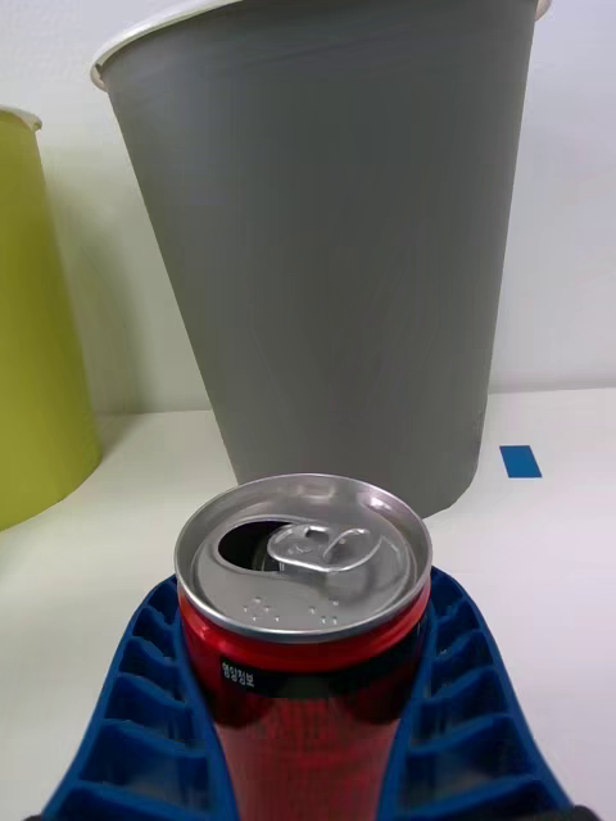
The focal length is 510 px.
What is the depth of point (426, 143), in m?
0.18
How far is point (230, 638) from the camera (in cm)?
9.4
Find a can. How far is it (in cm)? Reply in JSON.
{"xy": [304, 631], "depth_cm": 9.0}
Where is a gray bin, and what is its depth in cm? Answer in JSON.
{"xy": [333, 232], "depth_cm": 19.3}
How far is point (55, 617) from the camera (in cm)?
23.9
